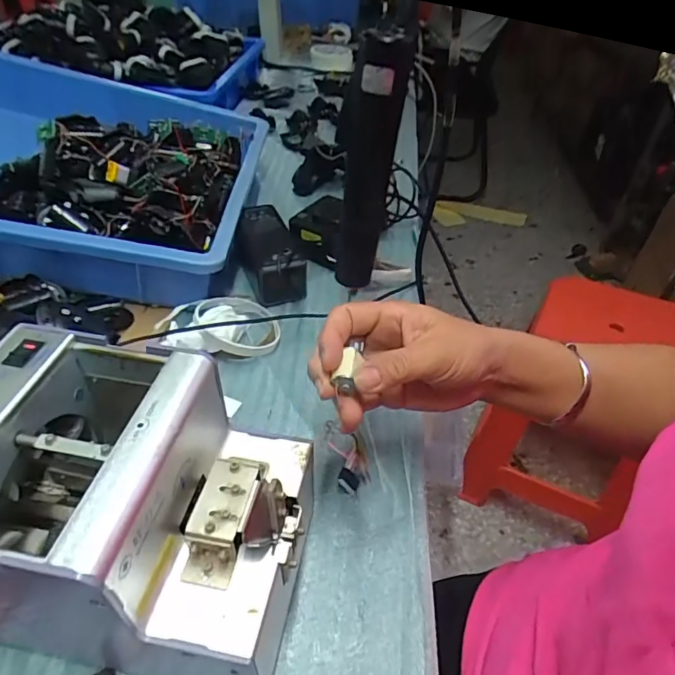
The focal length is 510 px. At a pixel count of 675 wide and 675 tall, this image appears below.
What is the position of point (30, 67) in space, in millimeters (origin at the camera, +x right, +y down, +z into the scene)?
(-425, -375, 705)

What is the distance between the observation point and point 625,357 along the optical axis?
1.349ft

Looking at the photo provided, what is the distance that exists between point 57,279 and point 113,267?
69 millimetres

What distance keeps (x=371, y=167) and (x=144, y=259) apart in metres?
0.222

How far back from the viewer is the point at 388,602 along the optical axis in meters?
0.326

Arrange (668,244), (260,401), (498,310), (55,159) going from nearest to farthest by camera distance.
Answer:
(260,401) < (55,159) < (668,244) < (498,310)

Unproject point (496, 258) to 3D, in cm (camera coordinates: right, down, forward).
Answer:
(57.8, -28.7, 184.8)

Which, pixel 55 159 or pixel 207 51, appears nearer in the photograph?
pixel 55 159

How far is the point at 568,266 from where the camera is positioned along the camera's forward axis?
1831mm

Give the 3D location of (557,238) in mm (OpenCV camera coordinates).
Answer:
(824, -371, 1902)

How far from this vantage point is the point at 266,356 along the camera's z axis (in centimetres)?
48.3

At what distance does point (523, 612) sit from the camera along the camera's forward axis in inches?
14.93

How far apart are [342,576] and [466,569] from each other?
0.852 metres

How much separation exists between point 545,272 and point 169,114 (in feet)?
4.804

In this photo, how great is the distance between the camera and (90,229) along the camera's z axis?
496 mm

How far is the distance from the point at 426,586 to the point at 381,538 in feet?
0.140

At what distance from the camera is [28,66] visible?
0.703 m

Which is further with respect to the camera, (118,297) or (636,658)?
(118,297)

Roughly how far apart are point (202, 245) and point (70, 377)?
0.277 meters

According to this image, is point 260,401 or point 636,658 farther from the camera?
point 260,401

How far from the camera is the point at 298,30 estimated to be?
1.019 metres

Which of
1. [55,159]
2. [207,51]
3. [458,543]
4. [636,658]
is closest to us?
[636,658]

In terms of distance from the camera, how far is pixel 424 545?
0.354 meters
